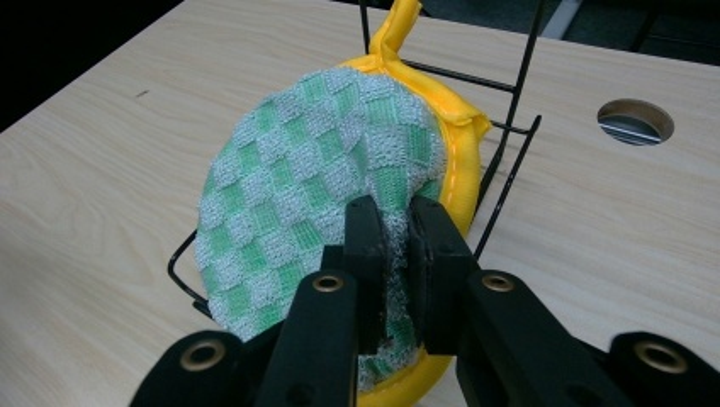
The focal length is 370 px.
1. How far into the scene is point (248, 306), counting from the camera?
5 inches
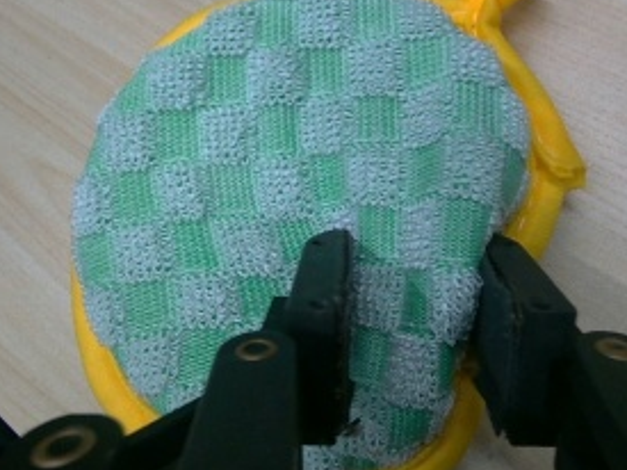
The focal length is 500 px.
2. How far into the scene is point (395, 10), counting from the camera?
4 inches
